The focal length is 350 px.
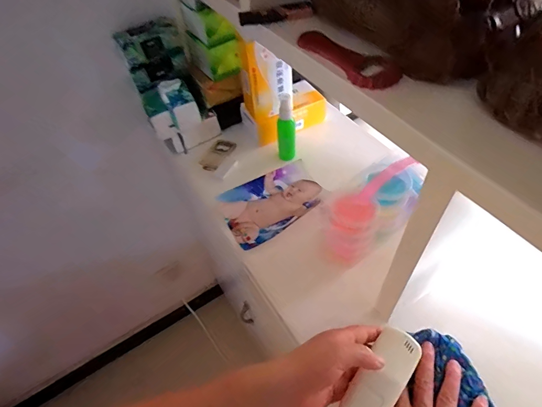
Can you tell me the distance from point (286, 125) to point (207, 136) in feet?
0.569

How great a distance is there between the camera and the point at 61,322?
1094 mm

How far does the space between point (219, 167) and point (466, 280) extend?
0.441 meters

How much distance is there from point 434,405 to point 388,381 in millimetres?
72

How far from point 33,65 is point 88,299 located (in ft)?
2.497

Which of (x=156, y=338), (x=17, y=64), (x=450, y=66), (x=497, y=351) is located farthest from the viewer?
(x=156, y=338)

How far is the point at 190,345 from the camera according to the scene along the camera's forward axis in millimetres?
1386

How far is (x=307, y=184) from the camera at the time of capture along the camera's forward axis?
62.9 cm

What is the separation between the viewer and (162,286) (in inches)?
47.06

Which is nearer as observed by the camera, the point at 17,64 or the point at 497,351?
the point at 497,351

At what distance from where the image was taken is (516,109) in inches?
9.56

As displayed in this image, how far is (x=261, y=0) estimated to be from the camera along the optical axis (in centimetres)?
38.5

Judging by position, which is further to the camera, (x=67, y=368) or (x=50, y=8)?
(x=67, y=368)

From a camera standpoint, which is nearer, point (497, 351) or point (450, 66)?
point (450, 66)

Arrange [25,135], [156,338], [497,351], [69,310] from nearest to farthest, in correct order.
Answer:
[497,351]
[25,135]
[69,310]
[156,338]

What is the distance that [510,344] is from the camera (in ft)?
1.432

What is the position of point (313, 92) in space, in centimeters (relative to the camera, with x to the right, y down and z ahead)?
(9.0, -23.4, 73.2)

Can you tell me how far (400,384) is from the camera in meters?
0.359

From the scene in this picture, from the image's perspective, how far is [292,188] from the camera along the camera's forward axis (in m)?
0.622

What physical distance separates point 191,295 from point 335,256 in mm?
942

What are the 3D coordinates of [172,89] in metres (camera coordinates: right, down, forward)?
(-0.177, -0.204, 0.623)

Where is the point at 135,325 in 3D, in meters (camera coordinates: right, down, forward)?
(-0.474, 0.428, 1.221)

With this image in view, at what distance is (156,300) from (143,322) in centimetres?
10.1
